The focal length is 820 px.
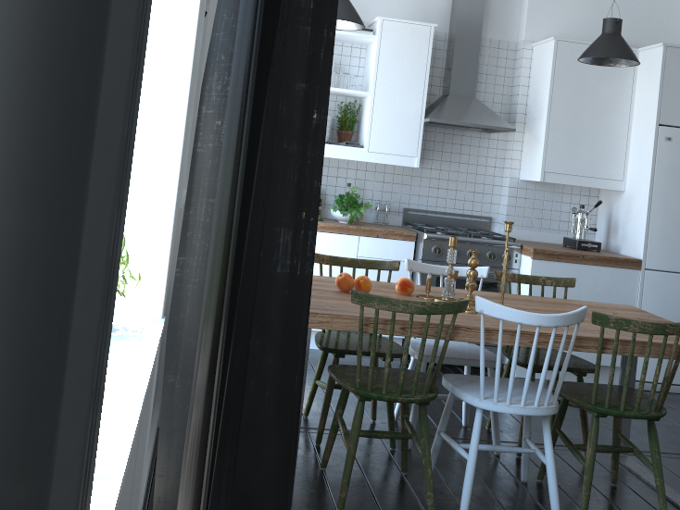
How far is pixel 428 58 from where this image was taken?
573cm

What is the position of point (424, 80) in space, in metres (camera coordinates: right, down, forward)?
(0.61, -1.24, 5.75)

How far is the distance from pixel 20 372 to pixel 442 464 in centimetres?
347

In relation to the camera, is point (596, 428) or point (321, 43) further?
point (596, 428)

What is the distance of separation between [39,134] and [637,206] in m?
5.72

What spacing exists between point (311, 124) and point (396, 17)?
5.82 metres

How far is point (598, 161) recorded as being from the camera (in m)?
5.87

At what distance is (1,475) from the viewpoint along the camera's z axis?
55 cm

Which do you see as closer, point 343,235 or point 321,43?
point 321,43

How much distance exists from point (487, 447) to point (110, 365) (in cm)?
202

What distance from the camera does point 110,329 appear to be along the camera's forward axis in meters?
0.88

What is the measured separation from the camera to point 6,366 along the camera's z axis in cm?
52

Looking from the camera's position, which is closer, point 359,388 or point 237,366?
point 237,366

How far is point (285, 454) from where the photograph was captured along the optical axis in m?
0.52

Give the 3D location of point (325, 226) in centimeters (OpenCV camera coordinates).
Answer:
(-10, -20, 563)

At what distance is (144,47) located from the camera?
2.76 ft

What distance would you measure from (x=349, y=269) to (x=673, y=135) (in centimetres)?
241

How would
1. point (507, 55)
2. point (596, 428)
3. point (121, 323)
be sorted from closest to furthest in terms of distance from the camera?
1. point (121, 323)
2. point (596, 428)
3. point (507, 55)

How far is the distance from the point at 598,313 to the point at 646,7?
3850 millimetres

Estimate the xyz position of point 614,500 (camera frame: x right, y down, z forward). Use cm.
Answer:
(117, 103, 369)

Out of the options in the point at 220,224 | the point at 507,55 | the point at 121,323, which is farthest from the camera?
the point at 507,55

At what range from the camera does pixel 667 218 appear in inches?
222

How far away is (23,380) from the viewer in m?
0.58
